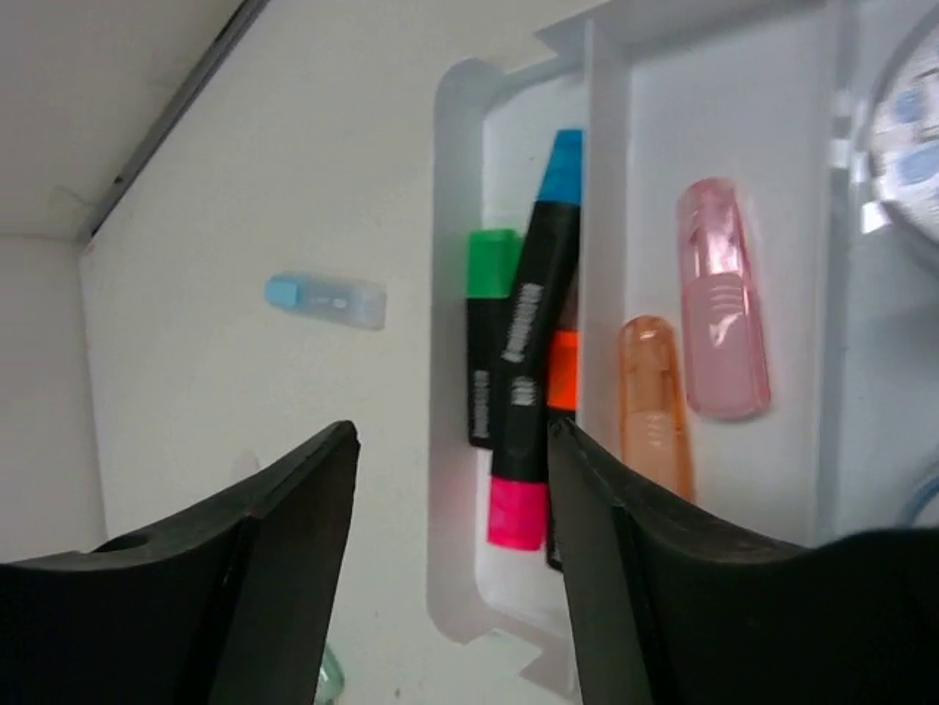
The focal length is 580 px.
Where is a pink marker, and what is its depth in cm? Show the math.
Pixel: (719, 301)
Edge pixels: (707, 180), (731, 421)
Span in pixels = sqrt((731 - 707)**2 + (421 - 180)**2) = 242 px
Real span ~ 8.7 cm
Depth = focal length * real span / span in pixels = 580 * 8.7 / 242 = 20.9 cm
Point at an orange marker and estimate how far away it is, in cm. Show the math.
Pixel: (656, 404)
Edge pixels: (620, 414), (684, 406)
Span in pixels = sqrt((684 - 620)**2 + (414 - 406)**2) = 64 px
Real span ~ 2.4 cm
Depth = focal length * real span / span in pixels = 580 * 2.4 / 64 = 21.8 cm
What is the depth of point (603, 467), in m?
0.105
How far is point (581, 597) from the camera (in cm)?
10.8
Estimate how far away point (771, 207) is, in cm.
20.0
